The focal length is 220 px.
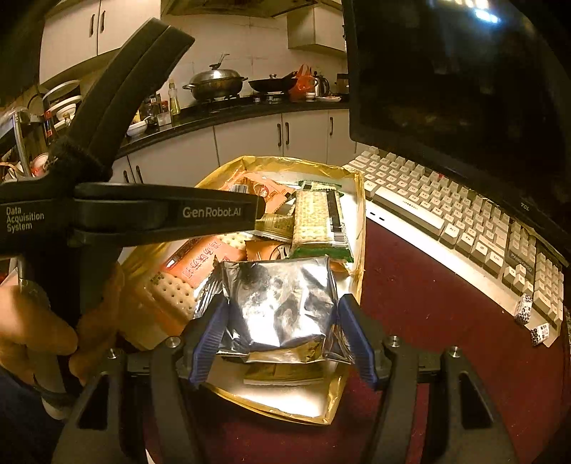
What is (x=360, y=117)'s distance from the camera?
35.7 cm

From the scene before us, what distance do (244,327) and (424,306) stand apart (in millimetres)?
166

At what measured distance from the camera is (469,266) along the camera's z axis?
19.4cm

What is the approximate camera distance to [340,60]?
161.1 cm

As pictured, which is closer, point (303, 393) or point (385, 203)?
point (303, 393)

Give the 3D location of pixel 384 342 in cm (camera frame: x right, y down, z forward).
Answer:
(4.0, 4.1, 7.4)

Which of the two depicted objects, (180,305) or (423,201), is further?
(423,201)

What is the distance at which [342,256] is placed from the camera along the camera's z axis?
17.6 centimetres

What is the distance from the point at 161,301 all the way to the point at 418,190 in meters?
0.343

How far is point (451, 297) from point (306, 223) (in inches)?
6.75

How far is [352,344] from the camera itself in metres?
0.089

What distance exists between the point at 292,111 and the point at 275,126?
140 millimetres

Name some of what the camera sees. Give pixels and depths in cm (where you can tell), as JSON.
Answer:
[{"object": "gold-lined tray", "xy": [358, 228]}, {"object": "maroon mat", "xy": [428, 321], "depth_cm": 15.7}, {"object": "flat gold-toned sachet", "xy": [283, 374], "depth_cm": 12.0}, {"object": "crinkled silver foil packet", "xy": [280, 303], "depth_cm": 11.4}]

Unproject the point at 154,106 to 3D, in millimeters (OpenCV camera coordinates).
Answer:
(-676, -696, 839)

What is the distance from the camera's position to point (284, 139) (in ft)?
3.658

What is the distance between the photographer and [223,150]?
92.0cm

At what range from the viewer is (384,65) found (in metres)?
0.251

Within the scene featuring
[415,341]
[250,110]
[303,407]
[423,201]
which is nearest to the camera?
[303,407]
